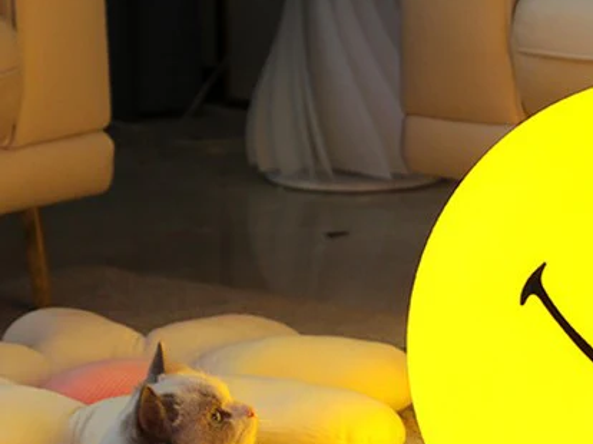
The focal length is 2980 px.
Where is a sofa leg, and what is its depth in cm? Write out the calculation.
Position in the image: (37, 258)
Opposite edges: (30, 209), (43, 307)
Span in the image = sqrt((43 - 30)^2 + (307 - 209)^2) = 99 px
True span: about 11.0 cm
Depth = focal length * true span / span in the image = 2980 * 11.0 / 99 = 331.1 cm
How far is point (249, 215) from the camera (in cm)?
394.2
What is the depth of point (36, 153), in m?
3.241
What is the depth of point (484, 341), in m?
2.183
